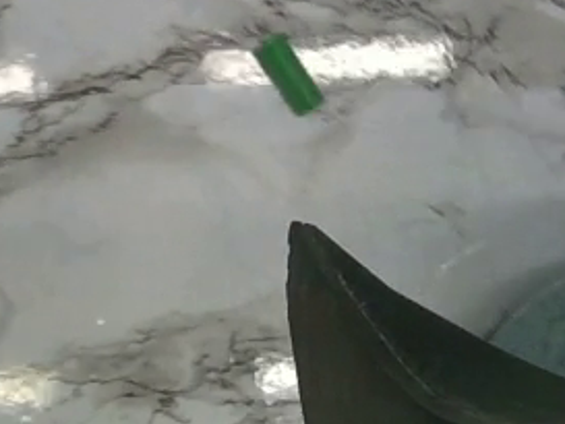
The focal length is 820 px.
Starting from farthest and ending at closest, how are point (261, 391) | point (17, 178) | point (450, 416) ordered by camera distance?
point (261, 391) > point (17, 178) > point (450, 416)

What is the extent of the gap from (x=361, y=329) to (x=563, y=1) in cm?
26.1

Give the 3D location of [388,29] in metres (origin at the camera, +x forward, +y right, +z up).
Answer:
(0.312, 0.040, 0.069)

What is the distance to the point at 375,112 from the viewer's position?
1.033ft

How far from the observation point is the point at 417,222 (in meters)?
0.322

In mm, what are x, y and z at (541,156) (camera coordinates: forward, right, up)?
(326, 98, 22)

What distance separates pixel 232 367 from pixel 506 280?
11.0 cm

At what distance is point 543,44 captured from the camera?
12.64 inches

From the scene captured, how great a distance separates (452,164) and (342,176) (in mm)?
42

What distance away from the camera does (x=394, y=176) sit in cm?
31.8

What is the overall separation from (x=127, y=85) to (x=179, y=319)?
91 mm

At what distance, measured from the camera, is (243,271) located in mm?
314

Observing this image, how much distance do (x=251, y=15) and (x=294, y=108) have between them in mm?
39

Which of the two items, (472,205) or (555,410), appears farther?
(472,205)

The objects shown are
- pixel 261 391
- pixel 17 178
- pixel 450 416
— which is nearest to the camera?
pixel 450 416

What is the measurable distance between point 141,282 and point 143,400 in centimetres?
4.6

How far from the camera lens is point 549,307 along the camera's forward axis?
0.294 meters

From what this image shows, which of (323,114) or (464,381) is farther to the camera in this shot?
(323,114)

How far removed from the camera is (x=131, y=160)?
304 mm

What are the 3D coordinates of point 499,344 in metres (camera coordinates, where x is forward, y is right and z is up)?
(0.310, 0.077, -0.047)

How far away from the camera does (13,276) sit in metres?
0.302

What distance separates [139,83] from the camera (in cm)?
30.1

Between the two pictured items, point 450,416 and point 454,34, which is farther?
point 454,34
